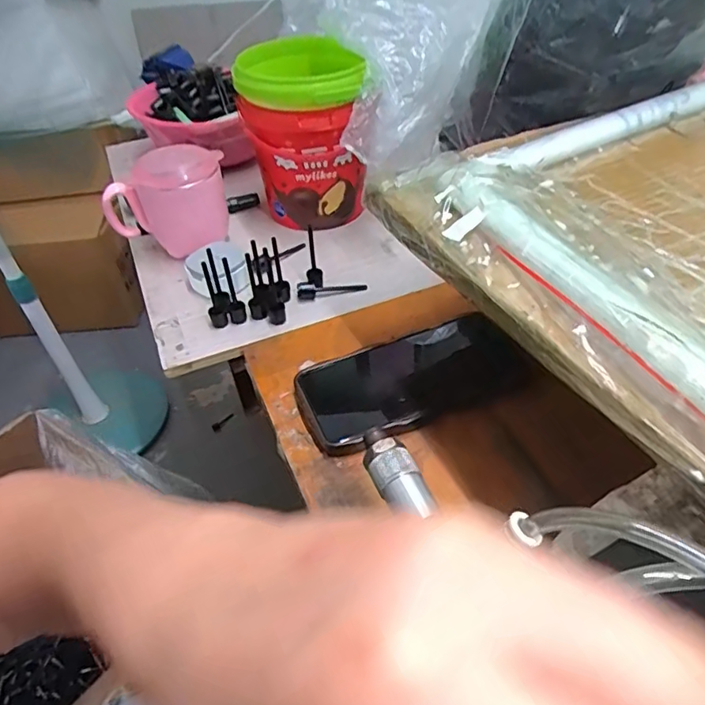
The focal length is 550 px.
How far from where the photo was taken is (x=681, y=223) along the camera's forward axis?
301 mm

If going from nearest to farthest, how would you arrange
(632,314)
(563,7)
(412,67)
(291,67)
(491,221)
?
(632,314)
(491,221)
(563,7)
(412,67)
(291,67)

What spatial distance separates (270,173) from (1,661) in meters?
0.821

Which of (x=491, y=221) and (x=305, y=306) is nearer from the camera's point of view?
(x=491, y=221)

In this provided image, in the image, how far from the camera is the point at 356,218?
0.583m

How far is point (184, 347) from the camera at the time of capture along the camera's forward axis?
458mm

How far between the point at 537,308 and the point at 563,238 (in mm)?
48

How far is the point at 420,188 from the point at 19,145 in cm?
122.9

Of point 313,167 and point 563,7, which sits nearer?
point 563,7

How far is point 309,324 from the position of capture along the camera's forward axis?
0.473 meters

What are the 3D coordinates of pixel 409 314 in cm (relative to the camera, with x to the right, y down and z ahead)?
(4.7, -3.2, 45.6)

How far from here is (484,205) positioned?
1.005ft

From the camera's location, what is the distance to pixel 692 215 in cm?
30.7

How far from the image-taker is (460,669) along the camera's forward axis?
0.075m

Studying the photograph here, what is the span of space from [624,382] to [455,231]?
130 millimetres

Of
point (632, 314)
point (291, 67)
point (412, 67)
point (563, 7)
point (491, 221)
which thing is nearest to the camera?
point (632, 314)

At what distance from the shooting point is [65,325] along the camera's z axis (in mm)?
1696

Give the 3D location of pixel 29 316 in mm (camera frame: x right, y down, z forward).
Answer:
(-661, -74, 1119)

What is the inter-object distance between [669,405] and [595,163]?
0.702ft

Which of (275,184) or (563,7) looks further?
(275,184)

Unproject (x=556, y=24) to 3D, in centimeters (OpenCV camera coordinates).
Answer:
(14.5, -23.4, 38.9)

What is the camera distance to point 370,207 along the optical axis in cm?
37.1

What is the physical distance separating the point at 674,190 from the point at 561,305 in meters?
0.144
